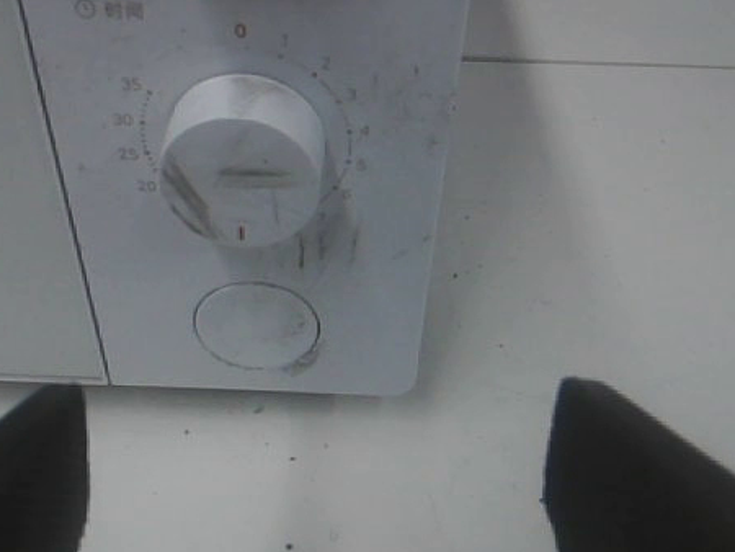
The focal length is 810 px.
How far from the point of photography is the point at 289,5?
162mm

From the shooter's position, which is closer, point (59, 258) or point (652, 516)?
point (652, 516)

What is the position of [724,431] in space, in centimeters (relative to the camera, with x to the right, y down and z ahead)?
(11.2, 4.9, 27.0)

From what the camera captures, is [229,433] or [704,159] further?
[704,159]

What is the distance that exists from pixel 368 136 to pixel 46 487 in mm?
108

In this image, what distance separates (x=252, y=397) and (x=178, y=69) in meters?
0.126

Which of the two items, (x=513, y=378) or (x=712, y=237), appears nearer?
(x=513, y=378)

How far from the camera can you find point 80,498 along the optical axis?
116 millimetres

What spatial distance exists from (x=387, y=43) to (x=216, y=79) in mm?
37

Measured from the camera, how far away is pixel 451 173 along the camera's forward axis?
14.53 inches

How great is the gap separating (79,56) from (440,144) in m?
0.082

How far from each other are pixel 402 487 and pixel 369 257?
0.076m

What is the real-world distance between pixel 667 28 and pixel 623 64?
54 mm

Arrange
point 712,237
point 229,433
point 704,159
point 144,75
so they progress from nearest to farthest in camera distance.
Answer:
point 144,75 → point 229,433 → point 712,237 → point 704,159

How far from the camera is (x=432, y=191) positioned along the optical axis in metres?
0.195

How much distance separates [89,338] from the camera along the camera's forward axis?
22.9 centimetres

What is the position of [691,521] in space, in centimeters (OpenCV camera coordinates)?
(3.2, 2.4, 8.6)

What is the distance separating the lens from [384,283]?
0.705 ft

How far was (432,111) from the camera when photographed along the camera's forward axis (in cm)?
18.0

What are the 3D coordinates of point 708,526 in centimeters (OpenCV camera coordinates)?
(3.3, 2.4, 8.3)

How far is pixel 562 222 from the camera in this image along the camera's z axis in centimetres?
34.8

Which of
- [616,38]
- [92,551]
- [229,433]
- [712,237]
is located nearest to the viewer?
[92,551]

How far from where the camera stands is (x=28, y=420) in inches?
3.94
